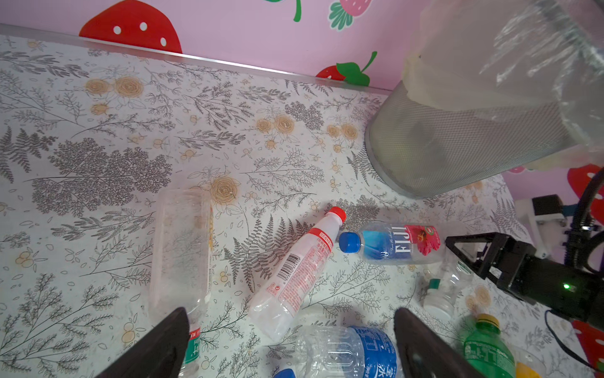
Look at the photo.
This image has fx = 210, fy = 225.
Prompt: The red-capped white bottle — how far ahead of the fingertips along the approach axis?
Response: Approximately 0.14 m.

